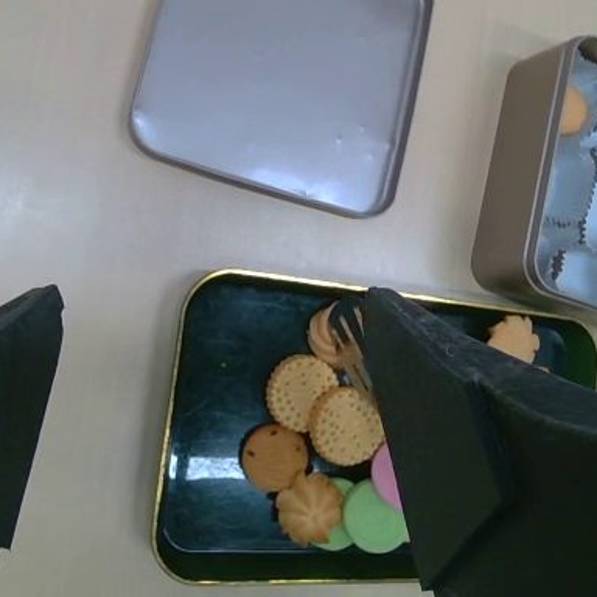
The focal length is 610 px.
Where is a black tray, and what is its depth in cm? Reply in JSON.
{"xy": [216, 530], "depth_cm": 37.3}
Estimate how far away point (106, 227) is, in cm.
36.8
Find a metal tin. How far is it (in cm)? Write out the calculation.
Location: (279, 83)
Edge pixels: (158, 14), (415, 88)
Size in the image = √((415 - 158)² + (88 - 14)²) = 267 px
Physical size ≈ 18.8 cm
Depth = focal length · physical size / size in the image = 610 · 18.8 / 267 = 43.0 cm
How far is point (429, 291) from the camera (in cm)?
43.0
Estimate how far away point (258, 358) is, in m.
0.388
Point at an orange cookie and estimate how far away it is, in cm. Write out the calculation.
Location: (274, 453)
Edge pixels: (249, 480), (296, 433)
Size in the image = √((296 - 249)² + (480 - 433)²) = 66 px
Physical size ≈ 4.0 cm
Depth = focal length · physical size / size in the image = 610 · 4.0 / 66 = 37.0 cm
